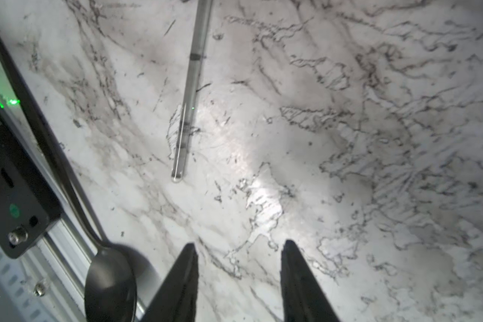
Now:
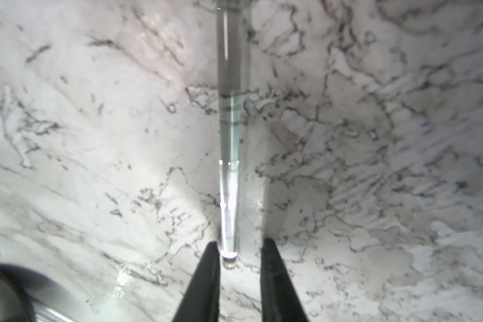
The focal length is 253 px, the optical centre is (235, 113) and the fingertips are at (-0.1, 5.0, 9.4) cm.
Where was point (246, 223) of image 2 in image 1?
[311, 213]
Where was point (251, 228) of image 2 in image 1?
[314, 219]
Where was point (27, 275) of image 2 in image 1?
[135, 257]
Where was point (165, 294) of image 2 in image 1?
[238, 289]
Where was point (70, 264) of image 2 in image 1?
[170, 248]
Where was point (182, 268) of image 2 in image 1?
[256, 258]
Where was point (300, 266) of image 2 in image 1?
[354, 263]
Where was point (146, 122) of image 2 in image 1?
[253, 129]
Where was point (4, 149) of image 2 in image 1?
[162, 145]
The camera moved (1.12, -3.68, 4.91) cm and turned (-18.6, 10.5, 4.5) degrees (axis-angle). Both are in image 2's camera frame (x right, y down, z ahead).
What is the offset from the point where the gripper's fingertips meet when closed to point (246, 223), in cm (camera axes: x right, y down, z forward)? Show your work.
Match in image 1: (311, 213)
Lens distortion: small
With the camera's turn undone = (311, 213) rotated by (18.6, -10.5, -4.5) degrees = (263, 120)
Parallax in y = 120 - 223 = -103 px
Pixels from centre = 120 - 113 = 7 px
Depth = (focal length · move down - pixels from centre · move ahead) / parallax = (253 · (-3.68) - 7 · 4.91) / (-103) = (-931.04 - 34.37) / (-103) = -965.41 / (-103) = 9.4 cm
Right of the camera ≈ 0.4 cm
Down from the camera ≈ 3.8 cm
Offset = (right, down, depth) - fingertips = (0.4, 3.8, 9.4) - (-0.1, 5.0, 9.4) = (0.5, -1.2, 0.0) cm
Between the fingers? maybe
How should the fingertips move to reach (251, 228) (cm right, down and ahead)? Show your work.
Match in image 1: (314, 219)
Lens distortion: small
With the camera's turn undone = (314, 219) rotated by (18.6, -10.5, -4.5) degrees = (265, 125)
Parallax in y = 125 - 228 = -103 px
Pixels from centre = 125 - 113 = 12 px
Depth = (focal length · move down - pixels from centre · move ahead) / parallax = (253 · (-3.68) - 12 · 4.91) / (-103) = (-931.04 - 58.92) / (-103) = -989.96 / (-103) = 9.6 cm
Right of the camera ≈ 0.6 cm
Down from the camera ≈ 4.1 cm
Offset = (right, down, depth) - fingertips = (0.6, 4.1, 9.6) - (-0.1, 5.0, 9.4) = (0.7, -0.9, 0.2) cm
Between the fingers? maybe
